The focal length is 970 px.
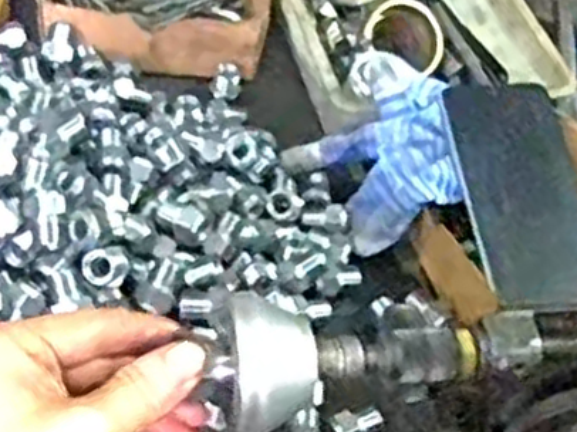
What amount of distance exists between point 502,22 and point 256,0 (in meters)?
0.194

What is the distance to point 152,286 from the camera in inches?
20.16

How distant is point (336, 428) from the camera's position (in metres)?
0.515

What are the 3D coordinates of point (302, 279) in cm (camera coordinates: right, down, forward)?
(0.7, 3.8, 57.2)

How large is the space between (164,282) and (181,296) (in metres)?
0.013

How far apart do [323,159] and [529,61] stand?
0.612 feet

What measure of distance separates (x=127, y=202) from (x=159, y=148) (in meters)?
0.048

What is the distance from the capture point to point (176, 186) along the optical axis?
590mm

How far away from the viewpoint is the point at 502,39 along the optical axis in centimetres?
74.6

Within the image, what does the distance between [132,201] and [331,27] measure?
264 mm

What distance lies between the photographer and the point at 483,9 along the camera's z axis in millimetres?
767

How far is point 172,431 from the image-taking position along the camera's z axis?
0.359 meters

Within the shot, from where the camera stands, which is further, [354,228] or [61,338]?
[354,228]

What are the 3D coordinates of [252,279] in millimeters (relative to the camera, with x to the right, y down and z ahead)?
(-21, 37, 556)

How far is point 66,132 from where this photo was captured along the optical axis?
554 mm

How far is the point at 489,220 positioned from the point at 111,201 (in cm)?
23.1

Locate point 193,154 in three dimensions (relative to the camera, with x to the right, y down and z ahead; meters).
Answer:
(-0.060, -0.039, 0.608)

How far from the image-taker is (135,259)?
535mm

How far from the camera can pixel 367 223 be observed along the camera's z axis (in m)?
0.625
